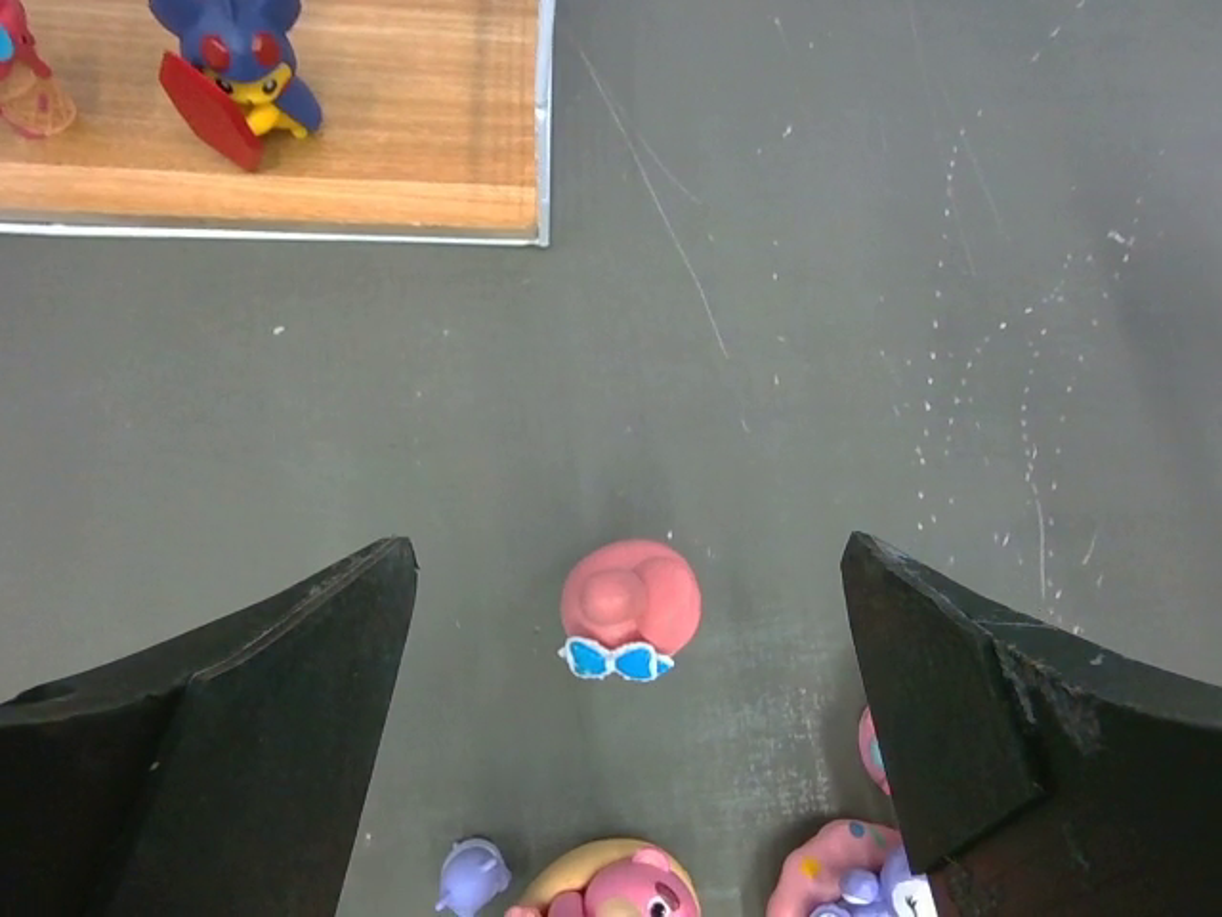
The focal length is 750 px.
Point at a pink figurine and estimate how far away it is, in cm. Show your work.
Position in the image: (631, 600)
Edge pixels: (628, 679), (633, 541)
Span in the image = √((633 − 628)² + (679 − 541)²) = 138 px
Real span ≈ 4.0 cm
Depth = focal length × real span / span in the image = 750 × 4.0 / 138 = 21.7 cm
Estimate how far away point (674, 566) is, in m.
0.218
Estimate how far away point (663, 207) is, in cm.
32.1
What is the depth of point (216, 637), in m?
0.095
